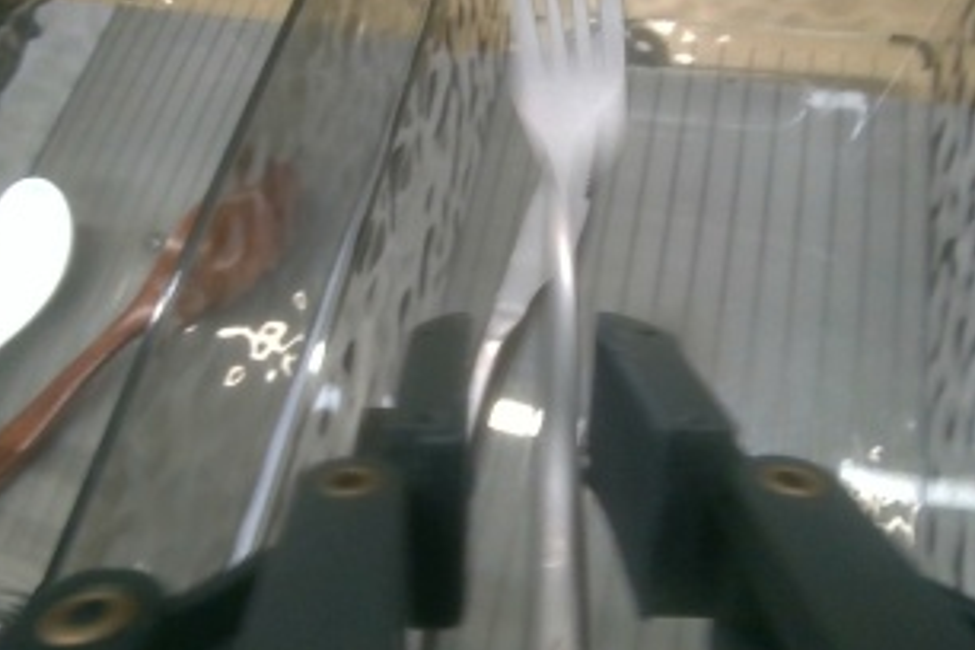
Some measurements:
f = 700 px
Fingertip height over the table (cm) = 10.7
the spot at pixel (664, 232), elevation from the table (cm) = 0.0
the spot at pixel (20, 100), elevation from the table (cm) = 1.5
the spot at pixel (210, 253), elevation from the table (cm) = 6.6
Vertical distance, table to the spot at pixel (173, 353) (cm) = 6.5
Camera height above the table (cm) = 21.5
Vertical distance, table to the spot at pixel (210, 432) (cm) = 3.7
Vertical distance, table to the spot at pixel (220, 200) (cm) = 7.1
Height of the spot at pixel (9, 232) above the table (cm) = 1.9
